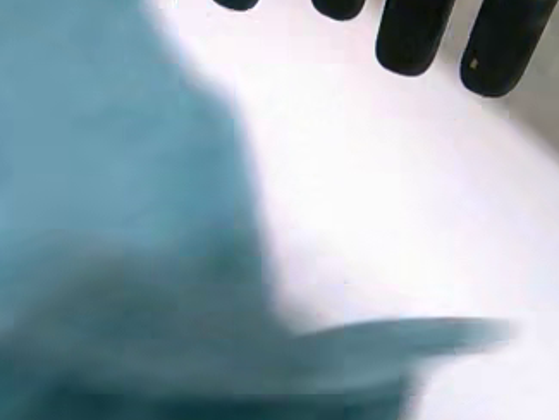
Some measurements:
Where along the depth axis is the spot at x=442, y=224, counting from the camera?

46 centimeters.

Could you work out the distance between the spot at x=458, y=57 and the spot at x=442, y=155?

20 centimeters.

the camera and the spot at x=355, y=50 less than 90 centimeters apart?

Yes.

